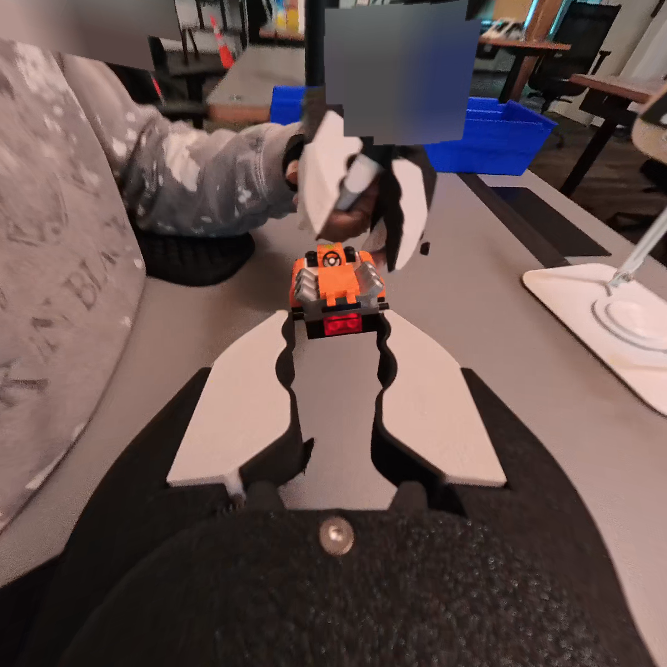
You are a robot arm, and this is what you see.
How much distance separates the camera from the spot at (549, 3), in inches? 118
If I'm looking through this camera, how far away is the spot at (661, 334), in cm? 32
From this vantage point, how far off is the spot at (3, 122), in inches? 7
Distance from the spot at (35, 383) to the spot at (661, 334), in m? 0.58
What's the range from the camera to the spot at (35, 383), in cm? 19
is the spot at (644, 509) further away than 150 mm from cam Yes
